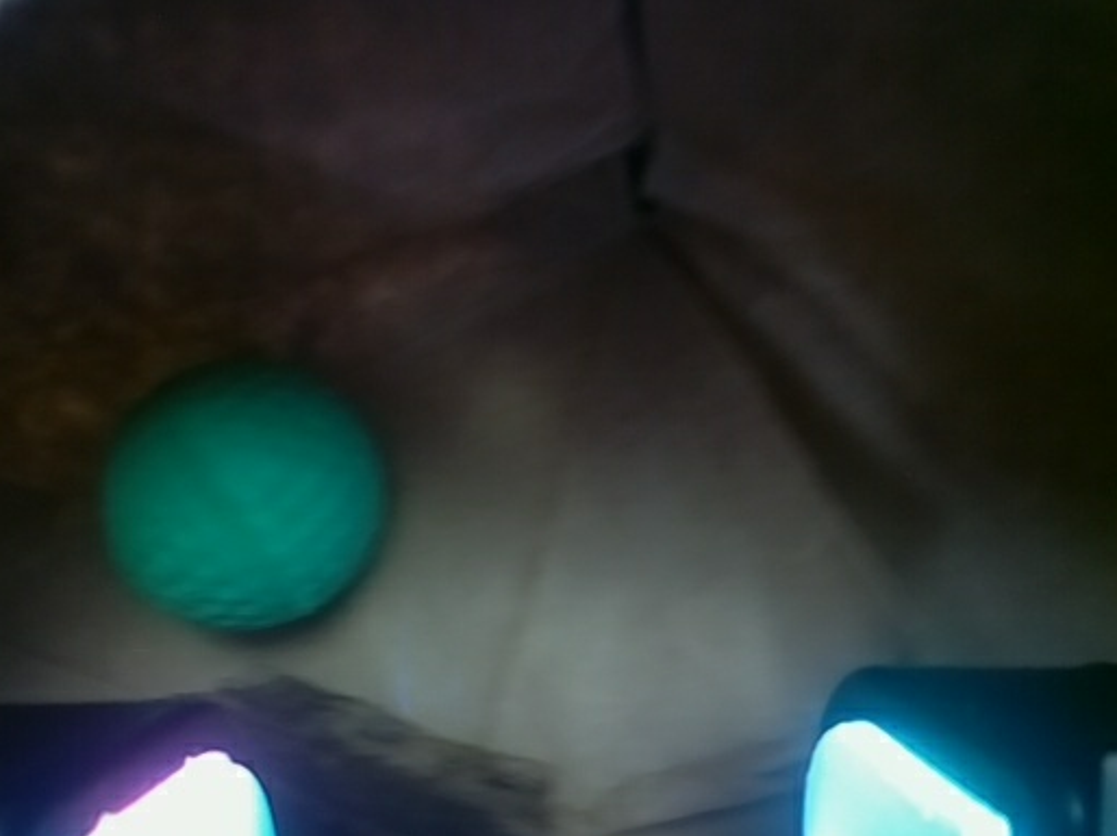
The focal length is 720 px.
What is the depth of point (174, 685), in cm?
11.8
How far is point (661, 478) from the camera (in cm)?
11.6
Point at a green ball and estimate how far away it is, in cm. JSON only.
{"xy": [244, 487], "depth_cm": 9.2}
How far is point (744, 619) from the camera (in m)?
0.109
